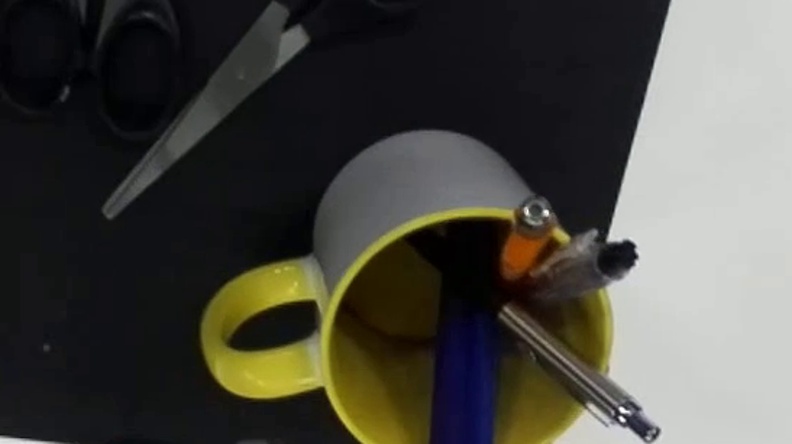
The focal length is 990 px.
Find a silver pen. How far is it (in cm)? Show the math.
Position in the image: (576, 376)
Edges: (498, 309), (654, 440)
Apparent size = sqrt((654 - 498)^2 + (440 - 309)^2) = 204 px
Real size ≈ 5.9 cm
Distance = focal length * real size / apparent size = 990 * 5.9 / 204 = 28.6 cm
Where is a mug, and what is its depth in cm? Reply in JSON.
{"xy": [429, 178], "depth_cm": 29.3}
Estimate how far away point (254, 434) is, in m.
0.391
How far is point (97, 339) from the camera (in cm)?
37.1
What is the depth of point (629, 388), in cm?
39.2
